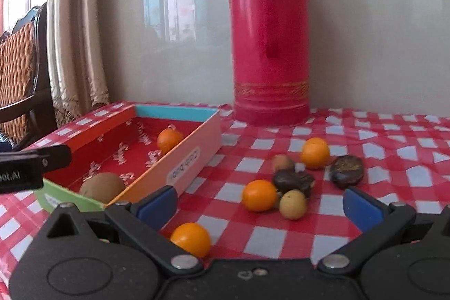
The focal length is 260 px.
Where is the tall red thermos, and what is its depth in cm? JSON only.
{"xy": [272, 32], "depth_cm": 37.4}
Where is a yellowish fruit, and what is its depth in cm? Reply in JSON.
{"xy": [293, 205], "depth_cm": 22.4}
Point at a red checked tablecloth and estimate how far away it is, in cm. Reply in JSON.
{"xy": [422, 169], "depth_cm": 28.0}
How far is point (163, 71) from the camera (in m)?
0.66
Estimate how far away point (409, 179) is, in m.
0.28
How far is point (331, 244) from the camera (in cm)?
20.0
